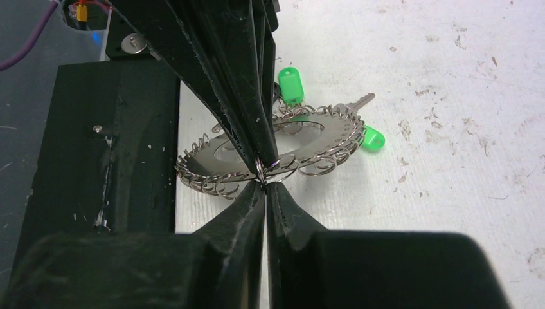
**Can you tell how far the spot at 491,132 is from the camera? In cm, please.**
27.2 cm

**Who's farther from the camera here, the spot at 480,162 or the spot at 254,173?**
The spot at 480,162

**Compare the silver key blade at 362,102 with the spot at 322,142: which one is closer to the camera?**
The spot at 322,142

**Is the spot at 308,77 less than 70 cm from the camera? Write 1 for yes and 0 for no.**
1

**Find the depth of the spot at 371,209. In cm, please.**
24.7 cm

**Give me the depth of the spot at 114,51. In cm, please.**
31.4 cm

